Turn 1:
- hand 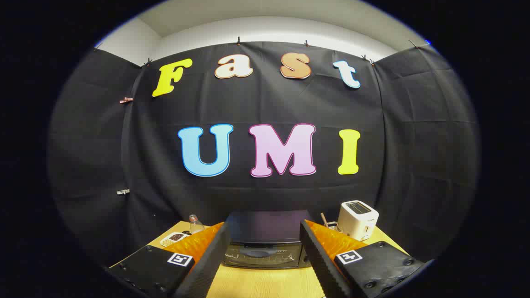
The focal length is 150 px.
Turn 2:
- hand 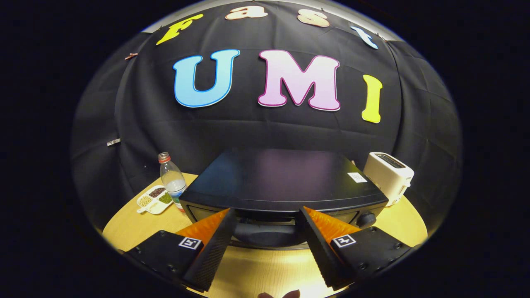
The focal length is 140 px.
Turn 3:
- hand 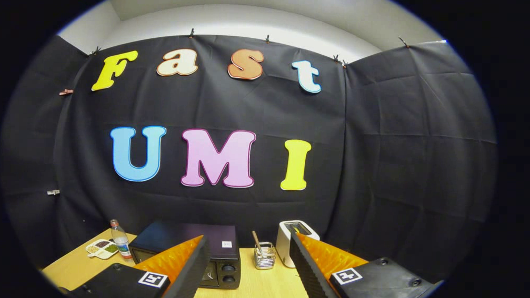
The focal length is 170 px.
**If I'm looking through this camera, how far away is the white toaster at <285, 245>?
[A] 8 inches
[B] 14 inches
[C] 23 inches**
C

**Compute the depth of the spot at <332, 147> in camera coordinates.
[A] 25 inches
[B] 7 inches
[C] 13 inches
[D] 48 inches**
D

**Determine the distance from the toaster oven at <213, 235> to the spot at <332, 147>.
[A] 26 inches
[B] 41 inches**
B

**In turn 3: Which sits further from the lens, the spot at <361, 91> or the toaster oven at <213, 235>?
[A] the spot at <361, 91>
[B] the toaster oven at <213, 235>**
A

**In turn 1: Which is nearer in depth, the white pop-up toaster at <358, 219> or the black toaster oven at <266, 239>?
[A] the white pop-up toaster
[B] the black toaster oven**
B

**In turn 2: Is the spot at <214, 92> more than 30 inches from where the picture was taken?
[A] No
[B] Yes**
A

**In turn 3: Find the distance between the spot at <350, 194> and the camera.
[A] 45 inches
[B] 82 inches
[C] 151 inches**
A

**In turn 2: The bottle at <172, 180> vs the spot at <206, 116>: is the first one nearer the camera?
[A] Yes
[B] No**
A

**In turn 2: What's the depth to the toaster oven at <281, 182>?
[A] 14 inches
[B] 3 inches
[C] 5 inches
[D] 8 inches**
D

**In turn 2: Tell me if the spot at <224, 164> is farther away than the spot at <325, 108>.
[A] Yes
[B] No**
B

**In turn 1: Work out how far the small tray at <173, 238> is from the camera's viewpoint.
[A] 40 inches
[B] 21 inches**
B

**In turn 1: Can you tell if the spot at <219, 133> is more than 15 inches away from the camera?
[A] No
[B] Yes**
B

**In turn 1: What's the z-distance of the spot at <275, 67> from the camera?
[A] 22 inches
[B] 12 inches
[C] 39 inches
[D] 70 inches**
C

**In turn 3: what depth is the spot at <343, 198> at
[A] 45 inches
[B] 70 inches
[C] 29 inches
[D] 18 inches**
A

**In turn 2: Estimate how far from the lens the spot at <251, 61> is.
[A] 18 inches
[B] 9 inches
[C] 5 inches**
A

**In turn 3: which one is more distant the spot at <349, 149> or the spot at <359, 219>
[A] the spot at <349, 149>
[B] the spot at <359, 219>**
A

